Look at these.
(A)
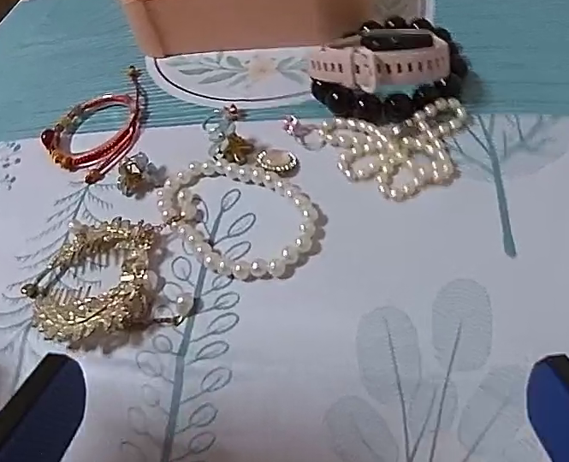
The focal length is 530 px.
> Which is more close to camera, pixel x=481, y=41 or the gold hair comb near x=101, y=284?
The gold hair comb near x=101, y=284
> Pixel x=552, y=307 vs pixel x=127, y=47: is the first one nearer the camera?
Yes
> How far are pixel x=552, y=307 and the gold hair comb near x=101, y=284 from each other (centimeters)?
~19.6 cm
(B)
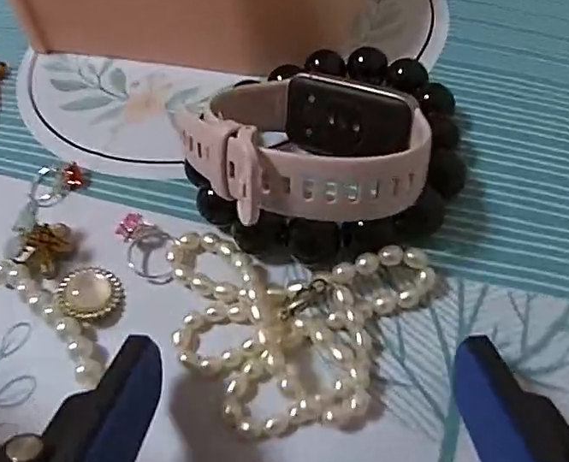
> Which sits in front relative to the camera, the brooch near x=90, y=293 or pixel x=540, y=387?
Pixel x=540, y=387
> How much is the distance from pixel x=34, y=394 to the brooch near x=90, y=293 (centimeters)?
~3.5 cm
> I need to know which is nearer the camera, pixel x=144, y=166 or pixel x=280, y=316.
Pixel x=280, y=316
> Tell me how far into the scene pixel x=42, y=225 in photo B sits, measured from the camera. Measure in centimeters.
~16.2 cm
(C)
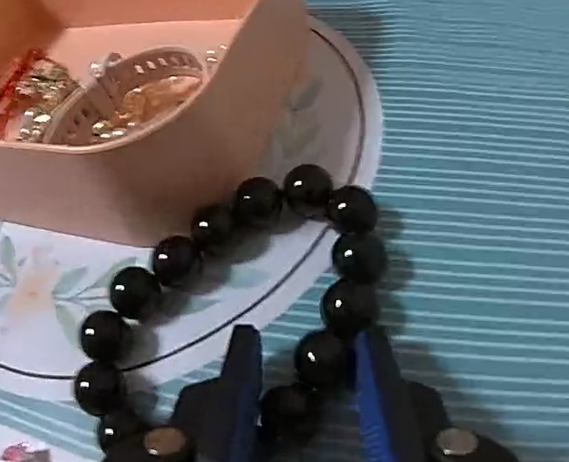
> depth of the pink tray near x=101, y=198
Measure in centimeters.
~14.4 cm
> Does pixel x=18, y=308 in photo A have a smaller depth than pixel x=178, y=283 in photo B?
No
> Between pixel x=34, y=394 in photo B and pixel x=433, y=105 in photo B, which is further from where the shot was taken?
Pixel x=433, y=105 in photo B
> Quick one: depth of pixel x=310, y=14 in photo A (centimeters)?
~29.3 cm
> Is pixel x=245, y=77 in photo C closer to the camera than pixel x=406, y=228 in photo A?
Yes
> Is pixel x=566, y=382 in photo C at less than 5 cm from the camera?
No
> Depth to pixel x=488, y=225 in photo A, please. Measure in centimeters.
~21.0 cm
